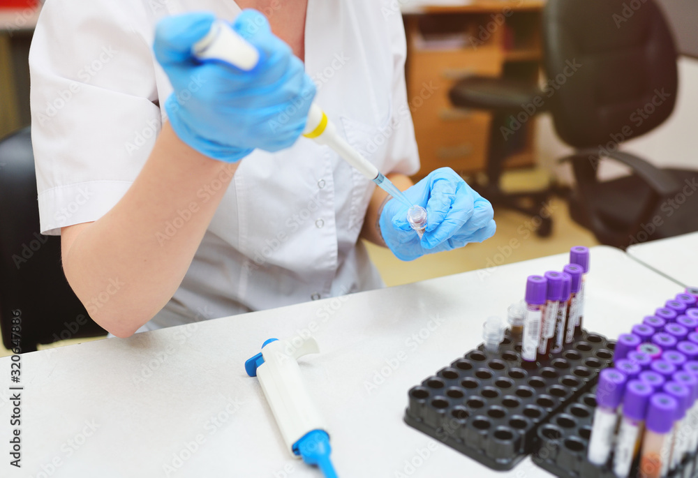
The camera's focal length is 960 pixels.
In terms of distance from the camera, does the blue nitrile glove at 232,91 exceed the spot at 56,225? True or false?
False
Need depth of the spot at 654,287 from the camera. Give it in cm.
About 118.7 centimeters
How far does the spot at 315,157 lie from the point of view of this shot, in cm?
About 117.9 centimeters
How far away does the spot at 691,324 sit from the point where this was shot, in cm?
About 89.0 centimeters
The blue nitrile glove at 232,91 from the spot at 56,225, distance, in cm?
About 34.1 centimeters
